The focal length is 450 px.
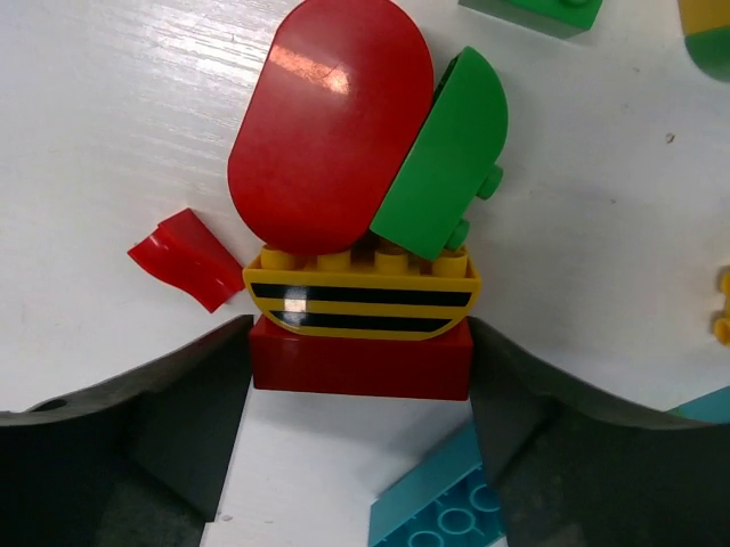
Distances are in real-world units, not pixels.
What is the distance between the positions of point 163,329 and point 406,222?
0.106 m

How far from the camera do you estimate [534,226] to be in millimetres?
142

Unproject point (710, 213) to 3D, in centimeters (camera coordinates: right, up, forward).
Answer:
(10.4, 1.8, 13.7)

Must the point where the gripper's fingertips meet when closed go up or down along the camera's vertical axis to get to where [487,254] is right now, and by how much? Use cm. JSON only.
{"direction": "up", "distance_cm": 2.4}

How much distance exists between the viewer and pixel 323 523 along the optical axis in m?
0.194

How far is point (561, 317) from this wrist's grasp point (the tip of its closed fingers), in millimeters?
70

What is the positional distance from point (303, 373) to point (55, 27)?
12.4cm

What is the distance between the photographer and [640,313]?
5.90 inches

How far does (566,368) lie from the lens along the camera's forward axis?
0.522 ft

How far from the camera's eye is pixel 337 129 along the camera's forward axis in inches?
4.08

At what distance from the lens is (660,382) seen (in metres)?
0.159

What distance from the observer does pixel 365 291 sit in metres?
0.118

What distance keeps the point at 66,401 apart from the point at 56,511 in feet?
0.074

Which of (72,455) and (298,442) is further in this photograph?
(298,442)

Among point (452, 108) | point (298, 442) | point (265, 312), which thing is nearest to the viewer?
point (452, 108)

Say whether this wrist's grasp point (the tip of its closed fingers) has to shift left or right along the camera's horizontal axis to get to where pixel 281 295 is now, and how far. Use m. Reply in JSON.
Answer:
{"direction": "left", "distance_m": 0.019}

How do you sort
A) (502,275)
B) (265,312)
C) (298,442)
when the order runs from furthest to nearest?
(298,442)
(502,275)
(265,312)

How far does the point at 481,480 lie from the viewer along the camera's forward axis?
15.7cm

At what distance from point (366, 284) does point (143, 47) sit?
3.77 inches

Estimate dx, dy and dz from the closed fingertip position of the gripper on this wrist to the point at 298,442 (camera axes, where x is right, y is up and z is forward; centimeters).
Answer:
(-2.5, -5.0, 2.9)

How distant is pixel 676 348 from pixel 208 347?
153mm

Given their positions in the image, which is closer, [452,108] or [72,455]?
[72,455]

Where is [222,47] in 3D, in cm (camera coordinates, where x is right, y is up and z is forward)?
(-4.4, 6.4, 12.8)

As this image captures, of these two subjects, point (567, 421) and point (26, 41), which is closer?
point (567, 421)

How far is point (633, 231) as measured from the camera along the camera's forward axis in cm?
14.0

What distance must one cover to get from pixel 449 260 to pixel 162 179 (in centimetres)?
9.5

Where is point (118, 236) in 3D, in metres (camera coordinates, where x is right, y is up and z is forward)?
(-0.087, 0.012, 0.151)
